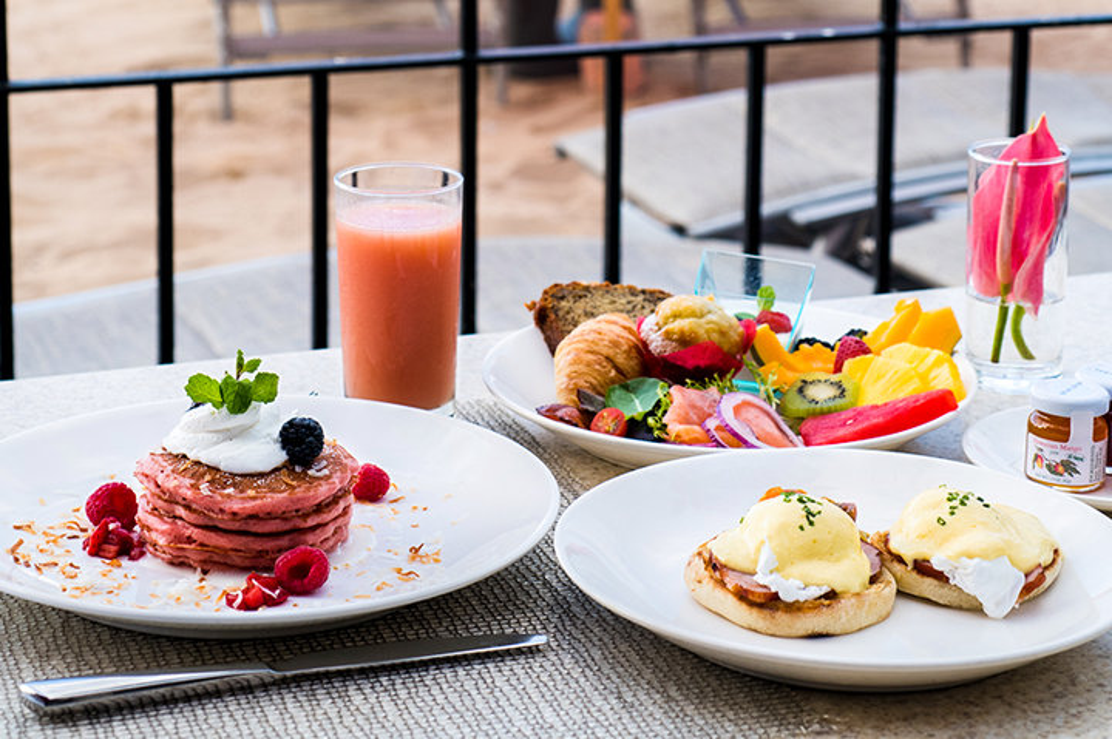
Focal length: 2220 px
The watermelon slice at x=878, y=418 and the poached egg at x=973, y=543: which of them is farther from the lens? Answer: The watermelon slice
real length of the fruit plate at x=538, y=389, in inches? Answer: 10.7 in
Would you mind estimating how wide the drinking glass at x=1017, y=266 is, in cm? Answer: 5.6 cm
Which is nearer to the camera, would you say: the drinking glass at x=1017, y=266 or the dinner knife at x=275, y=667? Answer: The dinner knife
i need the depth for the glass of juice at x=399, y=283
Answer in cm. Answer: 122.8 cm
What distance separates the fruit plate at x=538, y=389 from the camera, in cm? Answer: 126.8 cm
